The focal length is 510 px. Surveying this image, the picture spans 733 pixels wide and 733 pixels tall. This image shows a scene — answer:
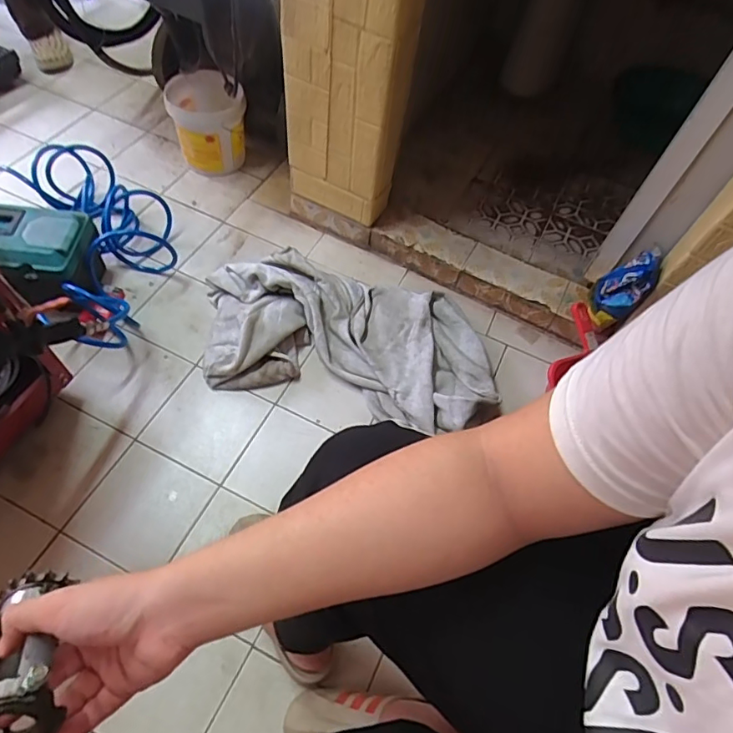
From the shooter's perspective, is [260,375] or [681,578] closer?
[681,578]

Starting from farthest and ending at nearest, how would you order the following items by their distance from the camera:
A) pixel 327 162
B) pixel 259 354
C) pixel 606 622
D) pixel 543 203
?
1. pixel 543 203
2. pixel 327 162
3. pixel 259 354
4. pixel 606 622

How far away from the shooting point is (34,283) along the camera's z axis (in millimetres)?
1063

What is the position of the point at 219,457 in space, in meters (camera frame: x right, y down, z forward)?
(-0.295, 0.184, 1.026)

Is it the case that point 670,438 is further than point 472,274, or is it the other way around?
point 472,274

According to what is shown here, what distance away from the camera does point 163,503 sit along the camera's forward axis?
97.3cm

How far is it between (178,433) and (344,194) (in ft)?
2.28

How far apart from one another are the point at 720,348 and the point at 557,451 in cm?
11.8

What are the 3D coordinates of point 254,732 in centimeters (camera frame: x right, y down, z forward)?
(-17.3, 56.5, 79.6)

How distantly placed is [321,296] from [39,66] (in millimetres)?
1469

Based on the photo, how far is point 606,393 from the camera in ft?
0.92

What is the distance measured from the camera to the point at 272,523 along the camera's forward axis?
1.226 ft

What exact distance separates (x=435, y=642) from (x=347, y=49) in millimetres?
1007

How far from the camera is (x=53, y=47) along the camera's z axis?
173.6 cm

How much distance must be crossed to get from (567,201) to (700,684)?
61.05 inches

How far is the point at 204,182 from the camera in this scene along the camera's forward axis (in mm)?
1473

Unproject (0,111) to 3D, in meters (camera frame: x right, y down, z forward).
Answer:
(-1.155, -0.805, 1.587)

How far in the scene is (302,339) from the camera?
1.18m

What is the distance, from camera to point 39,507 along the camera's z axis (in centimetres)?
95.0

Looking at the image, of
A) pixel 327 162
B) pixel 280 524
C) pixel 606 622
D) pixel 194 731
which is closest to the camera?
pixel 606 622

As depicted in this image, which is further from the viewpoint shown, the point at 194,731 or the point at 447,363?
the point at 447,363

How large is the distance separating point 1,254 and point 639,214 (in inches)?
53.22

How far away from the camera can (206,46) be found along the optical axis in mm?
1326
